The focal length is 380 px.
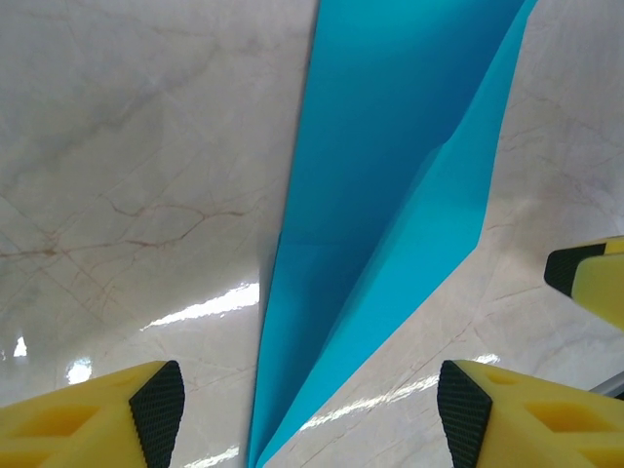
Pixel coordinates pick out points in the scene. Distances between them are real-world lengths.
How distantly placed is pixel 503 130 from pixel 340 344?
0.11m

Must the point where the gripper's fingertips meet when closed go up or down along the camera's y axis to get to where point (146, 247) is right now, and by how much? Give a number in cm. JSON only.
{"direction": "up", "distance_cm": 3.2}

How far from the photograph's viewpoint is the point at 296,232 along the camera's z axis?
5.06 inches

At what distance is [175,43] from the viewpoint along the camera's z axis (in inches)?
3.93

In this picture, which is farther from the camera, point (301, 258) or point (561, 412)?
point (301, 258)

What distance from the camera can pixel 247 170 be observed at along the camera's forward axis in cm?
11.7

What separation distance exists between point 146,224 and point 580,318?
0.827ft

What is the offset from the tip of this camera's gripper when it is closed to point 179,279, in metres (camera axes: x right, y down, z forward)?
(-0.039, -0.022, 0.022)

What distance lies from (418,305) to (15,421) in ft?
0.46

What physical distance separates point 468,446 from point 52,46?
0.420ft

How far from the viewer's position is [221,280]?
0.398ft

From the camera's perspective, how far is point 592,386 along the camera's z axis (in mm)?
262

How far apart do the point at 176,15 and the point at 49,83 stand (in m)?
0.04

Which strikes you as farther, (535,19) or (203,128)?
(535,19)

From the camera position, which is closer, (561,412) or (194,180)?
(561,412)

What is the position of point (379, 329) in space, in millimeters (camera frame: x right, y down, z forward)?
(30, 38, 155)

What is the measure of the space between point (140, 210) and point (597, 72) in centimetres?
21.4

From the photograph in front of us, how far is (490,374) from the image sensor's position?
7.9cm

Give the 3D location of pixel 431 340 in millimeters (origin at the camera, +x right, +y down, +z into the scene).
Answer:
(57, 48, 174)

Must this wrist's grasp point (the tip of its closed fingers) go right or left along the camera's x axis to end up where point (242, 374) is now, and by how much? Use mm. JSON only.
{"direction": "left", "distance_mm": 23}

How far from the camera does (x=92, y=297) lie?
0.345 ft

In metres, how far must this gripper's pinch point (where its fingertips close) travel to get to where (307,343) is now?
0.05

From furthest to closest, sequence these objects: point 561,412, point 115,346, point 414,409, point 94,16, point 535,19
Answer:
point 414,409 → point 535,19 → point 115,346 → point 94,16 → point 561,412

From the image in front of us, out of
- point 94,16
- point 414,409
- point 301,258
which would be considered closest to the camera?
point 94,16

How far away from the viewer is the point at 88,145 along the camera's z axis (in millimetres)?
96

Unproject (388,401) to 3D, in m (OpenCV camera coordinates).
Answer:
(0.037, 0.074, 0.170)

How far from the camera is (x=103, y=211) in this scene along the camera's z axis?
0.333ft
